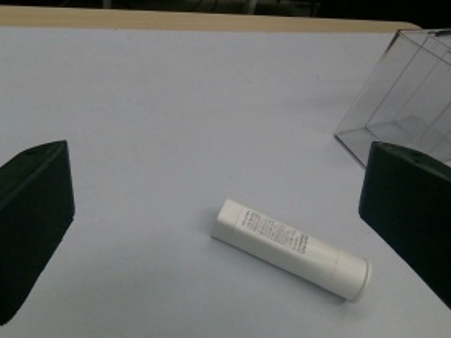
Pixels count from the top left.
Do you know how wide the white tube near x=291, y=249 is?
2.5 cm

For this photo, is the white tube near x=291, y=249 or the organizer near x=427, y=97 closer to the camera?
the white tube

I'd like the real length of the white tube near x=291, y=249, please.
9.1 cm

